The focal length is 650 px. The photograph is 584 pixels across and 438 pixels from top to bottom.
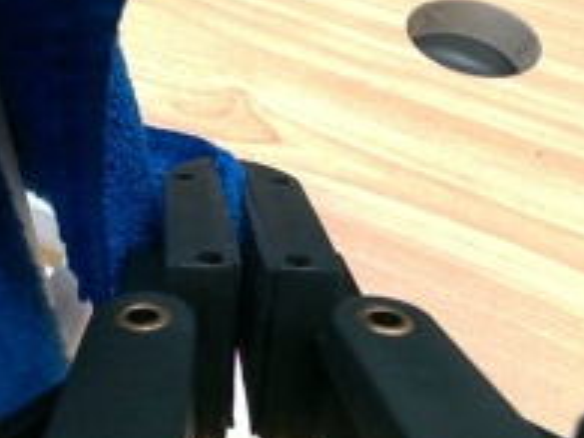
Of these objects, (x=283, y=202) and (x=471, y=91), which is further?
(x=471, y=91)

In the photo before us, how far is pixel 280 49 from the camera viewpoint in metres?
0.25

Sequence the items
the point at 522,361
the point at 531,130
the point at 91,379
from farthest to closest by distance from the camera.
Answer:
the point at 531,130
the point at 522,361
the point at 91,379

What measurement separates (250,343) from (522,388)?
0.361ft

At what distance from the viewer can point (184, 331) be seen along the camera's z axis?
6.8 cm

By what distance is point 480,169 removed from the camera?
0.722ft

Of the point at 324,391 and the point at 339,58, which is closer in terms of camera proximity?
the point at 324,391

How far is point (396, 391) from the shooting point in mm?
64

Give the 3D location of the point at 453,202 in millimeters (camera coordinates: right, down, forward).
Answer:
(48, -5, 210)

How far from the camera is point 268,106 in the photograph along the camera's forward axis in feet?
0.74

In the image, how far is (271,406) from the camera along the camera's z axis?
0.08 m

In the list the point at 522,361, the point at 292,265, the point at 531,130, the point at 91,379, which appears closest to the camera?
the point at 91,379

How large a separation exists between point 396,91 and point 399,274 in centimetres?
7.9

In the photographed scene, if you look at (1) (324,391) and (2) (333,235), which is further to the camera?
(2) (333,235)

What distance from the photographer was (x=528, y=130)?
236 millimetres

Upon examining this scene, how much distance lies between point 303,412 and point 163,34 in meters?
0.19

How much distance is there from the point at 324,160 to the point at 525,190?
0.203 feet

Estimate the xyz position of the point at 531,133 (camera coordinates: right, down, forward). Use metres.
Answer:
(0.078, -0.029, 0.234)

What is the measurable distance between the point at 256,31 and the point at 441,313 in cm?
13.0

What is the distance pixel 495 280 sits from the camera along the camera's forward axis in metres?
0.19

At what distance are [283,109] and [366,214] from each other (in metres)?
0.05

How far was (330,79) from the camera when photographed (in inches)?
9.42

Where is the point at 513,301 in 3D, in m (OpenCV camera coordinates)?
(0.058, 0.022, 0.190)
